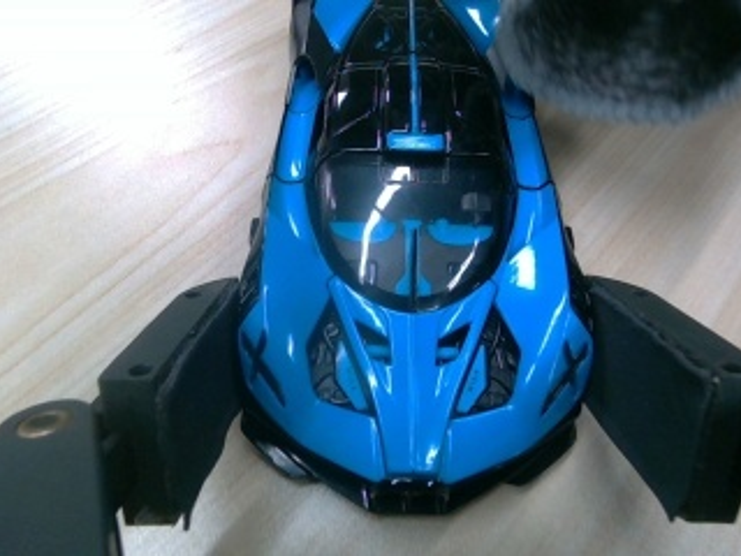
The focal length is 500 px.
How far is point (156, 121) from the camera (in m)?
0.158
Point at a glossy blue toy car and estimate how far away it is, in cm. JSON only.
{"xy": [417, 344], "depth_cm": 8.1}
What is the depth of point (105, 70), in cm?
17.0
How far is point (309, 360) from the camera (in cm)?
8.2
